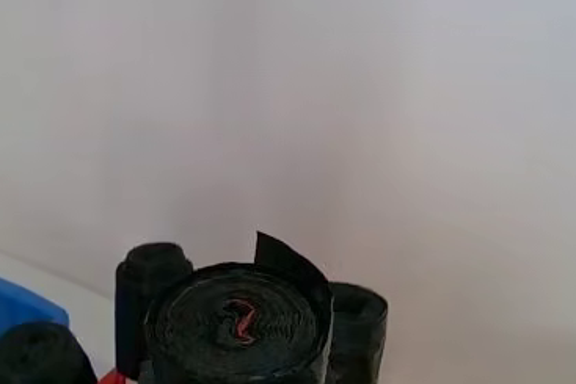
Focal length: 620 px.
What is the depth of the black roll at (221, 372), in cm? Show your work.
True size ≈ 3.8 cm
Opposite edges: (155, 378), (326, 365)
Size in the image = √((326 - 155)² + (378 - 365)²) = 171 px
Distance = focal length × true size / size in the image = 620 × 3.8 / 171 = 13.8 cm
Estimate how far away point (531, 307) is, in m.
0.39
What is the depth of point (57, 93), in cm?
53.9
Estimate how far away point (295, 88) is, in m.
0.43
